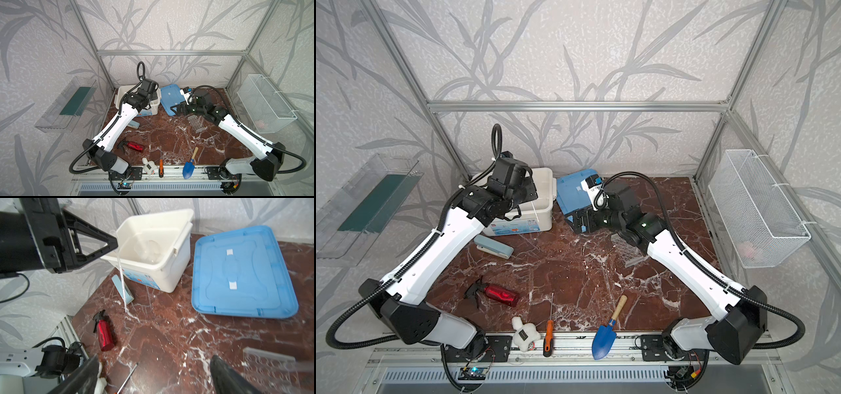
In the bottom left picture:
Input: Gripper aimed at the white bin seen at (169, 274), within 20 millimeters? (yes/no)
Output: No
